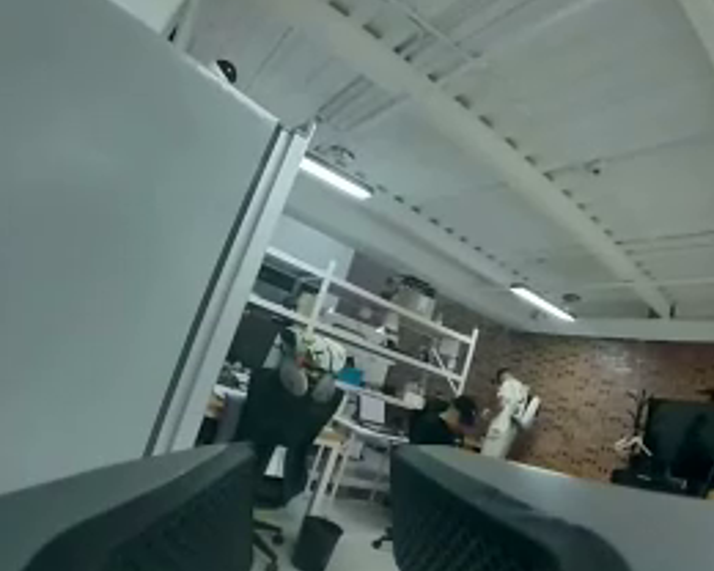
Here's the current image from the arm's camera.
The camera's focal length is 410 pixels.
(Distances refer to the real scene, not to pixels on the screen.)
[INFO] pixel (569, 415) to pixel (218, 15) straight line: 540 cm.
[INFO] more distant of pixel (503, 229) / pixel (569, 415): Pixel (569, 415).
[INFO] farther object (pixel (166, 407) | pixel (218, 15)): Pixel (218, 15).
[INFO] pixel (674, 119) camera range: 199 cm.
